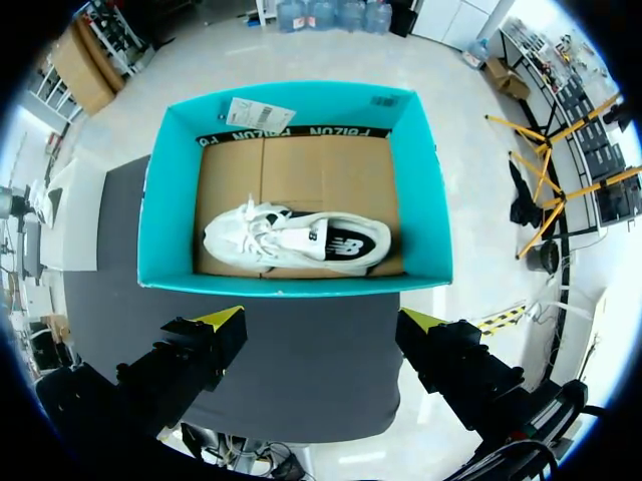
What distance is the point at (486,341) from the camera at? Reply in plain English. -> In this image, the depth of the point at (486,341) is roughly 108.4 cm.
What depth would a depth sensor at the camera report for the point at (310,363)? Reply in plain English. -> The z-distance from the camera to the point at (310,363) is 34.4 cm.
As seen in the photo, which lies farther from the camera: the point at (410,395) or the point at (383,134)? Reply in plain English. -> Of the point at (410,395) and the point at (383,134), the one sitting further away is the point at (410,395).
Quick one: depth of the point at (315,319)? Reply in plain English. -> Relative to the camera, the point at (315,319) sits at a depth of 35.4 cm.
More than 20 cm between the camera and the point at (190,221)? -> yes
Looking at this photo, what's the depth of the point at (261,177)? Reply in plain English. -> The camera's distance to the point at (261,177) comes out to 37.6 cm.
